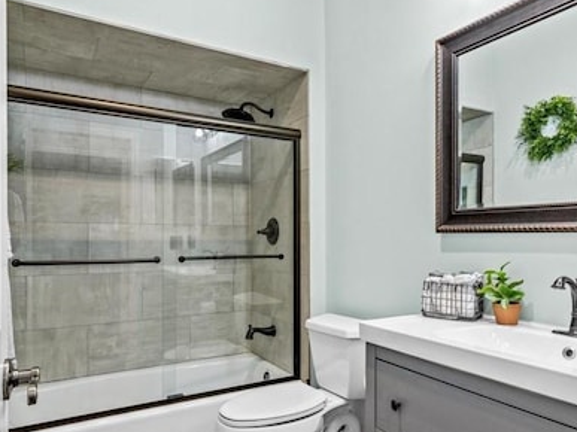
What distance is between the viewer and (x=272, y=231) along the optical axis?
2666 millimetres

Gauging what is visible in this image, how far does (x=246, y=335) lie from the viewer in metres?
2.63

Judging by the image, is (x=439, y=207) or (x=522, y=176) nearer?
(x=522, y=176)

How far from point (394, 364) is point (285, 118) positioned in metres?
1.86

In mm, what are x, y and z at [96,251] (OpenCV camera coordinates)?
(-1029, 196, 2431)

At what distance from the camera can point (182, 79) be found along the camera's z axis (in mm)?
2703

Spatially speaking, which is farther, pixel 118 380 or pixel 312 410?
pixel 118 380

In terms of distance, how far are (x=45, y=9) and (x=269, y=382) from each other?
2.05m

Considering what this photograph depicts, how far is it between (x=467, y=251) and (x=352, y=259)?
0.73 m

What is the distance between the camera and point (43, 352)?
2.32 metres

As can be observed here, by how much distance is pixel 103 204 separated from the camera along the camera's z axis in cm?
246

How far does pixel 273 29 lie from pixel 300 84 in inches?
13.1

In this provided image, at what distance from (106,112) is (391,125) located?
135 cm

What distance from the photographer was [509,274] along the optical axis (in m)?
1.50

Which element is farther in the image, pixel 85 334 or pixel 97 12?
pixel 85 334

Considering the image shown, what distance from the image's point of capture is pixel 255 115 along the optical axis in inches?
119

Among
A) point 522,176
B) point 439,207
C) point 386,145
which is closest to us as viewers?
point 522,176

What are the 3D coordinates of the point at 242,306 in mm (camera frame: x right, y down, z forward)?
(-275, 554, 2673)

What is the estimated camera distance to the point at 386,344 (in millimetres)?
1323

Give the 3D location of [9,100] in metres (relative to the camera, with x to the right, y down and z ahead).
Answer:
(-1.19, -0.49, 2.00)

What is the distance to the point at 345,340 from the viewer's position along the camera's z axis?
1879mm

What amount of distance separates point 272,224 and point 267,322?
0.60 metres

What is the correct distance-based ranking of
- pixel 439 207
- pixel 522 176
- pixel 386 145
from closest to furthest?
pixel 522 176 < pixel 439 207 < pixel 386 145
